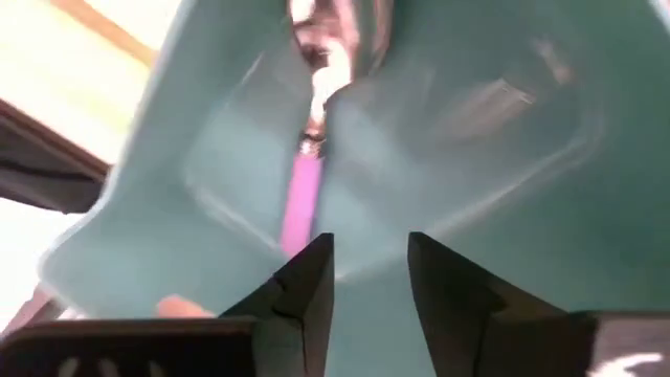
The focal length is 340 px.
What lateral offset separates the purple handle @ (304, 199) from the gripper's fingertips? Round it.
Roughly 0.03 m left.

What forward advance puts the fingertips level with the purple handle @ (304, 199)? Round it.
The purple handle @ (304, 199) is 0.07 m ahead.

